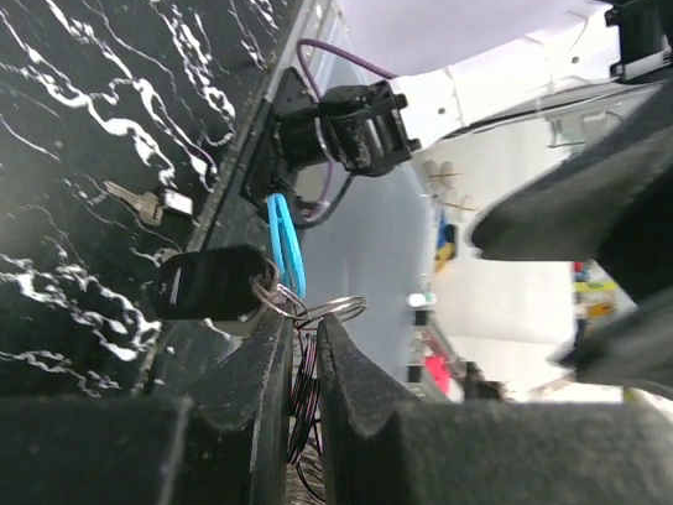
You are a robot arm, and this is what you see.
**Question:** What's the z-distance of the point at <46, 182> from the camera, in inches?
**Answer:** About 11.8 inches.

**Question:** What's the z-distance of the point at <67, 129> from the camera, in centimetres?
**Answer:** About 31.7 centimetres.

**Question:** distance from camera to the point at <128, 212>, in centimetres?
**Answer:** About 35.6 centimetres.

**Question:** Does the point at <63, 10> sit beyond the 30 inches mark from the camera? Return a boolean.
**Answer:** False

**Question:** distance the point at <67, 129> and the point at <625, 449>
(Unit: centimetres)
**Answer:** About 36.2 centimetres.

